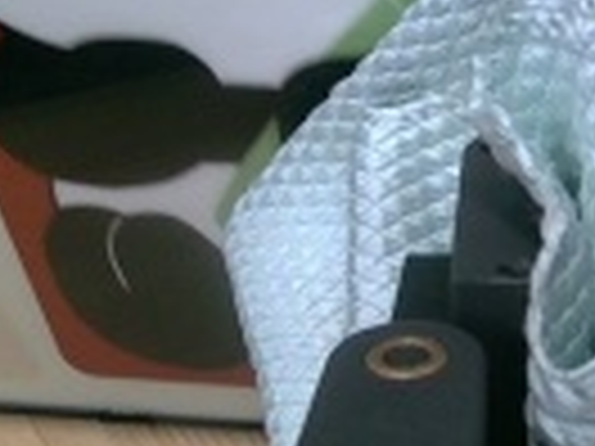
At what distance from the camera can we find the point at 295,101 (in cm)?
14.3

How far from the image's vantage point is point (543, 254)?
0.257 ft

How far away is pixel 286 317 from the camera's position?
11.8cm

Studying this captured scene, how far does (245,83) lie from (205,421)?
0.093 meters

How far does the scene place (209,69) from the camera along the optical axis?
143 millimetres

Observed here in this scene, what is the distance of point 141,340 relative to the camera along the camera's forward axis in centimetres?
19.5

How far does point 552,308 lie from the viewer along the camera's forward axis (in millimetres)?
78

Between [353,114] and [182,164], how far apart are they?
53mm

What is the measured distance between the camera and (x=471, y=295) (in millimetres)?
77

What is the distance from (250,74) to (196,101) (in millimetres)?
11

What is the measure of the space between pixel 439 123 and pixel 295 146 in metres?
0.023

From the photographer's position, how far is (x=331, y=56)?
13.3 centimetres

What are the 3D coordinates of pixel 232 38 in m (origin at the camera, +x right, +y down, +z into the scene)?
(-0.008, -0.025, 0.138)

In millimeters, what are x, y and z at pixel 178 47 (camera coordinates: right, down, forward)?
(-16, -25, 142)

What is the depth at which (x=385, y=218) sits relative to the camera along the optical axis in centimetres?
10.3

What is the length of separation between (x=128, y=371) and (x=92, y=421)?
24mm

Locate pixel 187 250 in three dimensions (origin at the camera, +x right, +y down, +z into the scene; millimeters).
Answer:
(-17, 4, 173)
